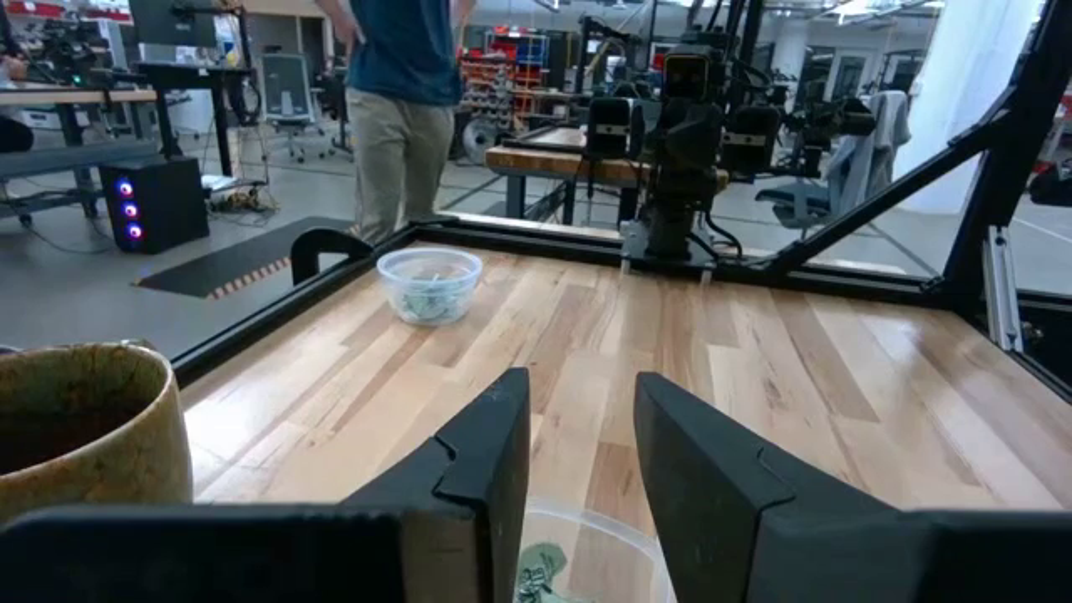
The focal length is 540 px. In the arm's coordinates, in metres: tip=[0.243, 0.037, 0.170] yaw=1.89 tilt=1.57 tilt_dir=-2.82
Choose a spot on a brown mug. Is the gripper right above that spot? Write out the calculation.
Brown mug: at (94, 446)
Spot straight below the gripper: below the image
Error right in the image ~ -0.164 m
Error up in the image ~ 0.064 m
Image right, in the arm's axes = (cos(yaw), sin(yaw)) = (cos(1.89), sin(1.89)) = (-0.314, 0.949)
Image up, in the arm's axes = (-sin(yaw), cos(yaw)) = (-0.949, -0.314)
Move = error right * image right + error up * image up = -0.164 * (-0.314, 0.949) + 0.064 * (-0.949, -0.314) = (-0.009, -0.176) m
New position = tip + move = (0.243, 0.037) + (-0.009, -0.176) = (0.234, -0.139) m
Distance to move = sqrt((-0.009)**2 + (-0.176)**2) = 0.176 m
Lined up (within 0.02 m)? 0.176 >= 0.02, so no
